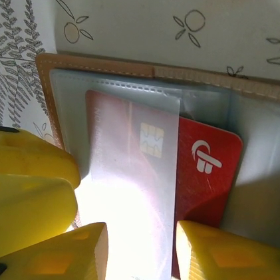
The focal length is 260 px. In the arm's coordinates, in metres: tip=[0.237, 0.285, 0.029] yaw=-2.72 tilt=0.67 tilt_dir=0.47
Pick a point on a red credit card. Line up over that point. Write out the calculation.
Red credit card: at (207, 168)
Where the gripper would land: (163, 211)
Gap right in the picture ≈ 0.015 m
Gap up in the picture ≈ 0.027 m
Picture right, in the arm's axes = (cos(yaw), sin(yaw)) = (cos(-2.72), sin(-2.72)) = (-0.912, -0.409)
Picture up, in the arm's axes = (-sin(yaw), cos(yaw)) = (0.409, -0.912)
Move = gap right * picture right + gap up * picture up = 0.015 * (-0.912, -0.409) + 0.027 * (0.409, -0.912) = (-0.003, -0.031) m
Target = tip + move = (0.237, 0.285) + (-0.003, -0.031) = (0.234, 0.254) m
Length of the move = sqrt((-0.003)^2 + (-0.031)^2) = 0.031 m
Lined up already (within 0.02 m)? 0.031 >= 0.02, so no
